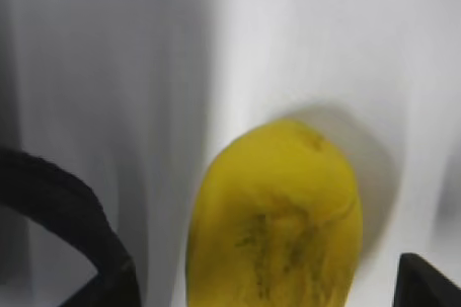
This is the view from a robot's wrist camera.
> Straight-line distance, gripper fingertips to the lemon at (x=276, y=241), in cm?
1.3 cm
